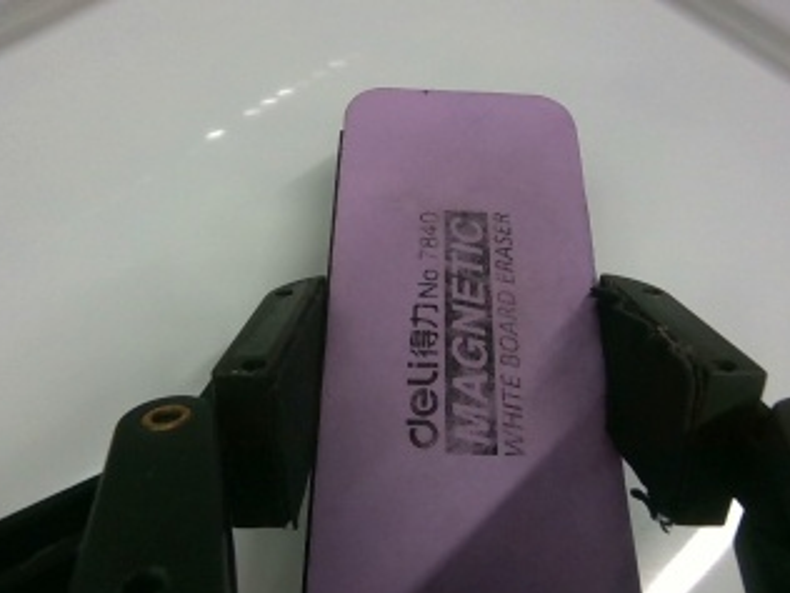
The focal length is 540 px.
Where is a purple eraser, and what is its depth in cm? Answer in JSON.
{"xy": [471, 501], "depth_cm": 7.8}
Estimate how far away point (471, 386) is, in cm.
8.4
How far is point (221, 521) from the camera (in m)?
0.051
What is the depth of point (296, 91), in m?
0.159
